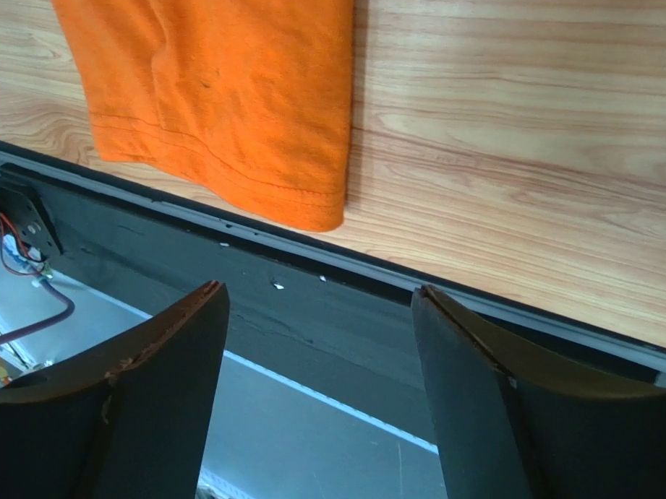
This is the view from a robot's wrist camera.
Is the gripper to the left of the orange cloth at 214,55 in the image?
1: Yes
2: No
2
Moving forward 20cm along where it's aimed, does the hand stay short of the orange cloth at 214,55?
1: No
2: Yes
1
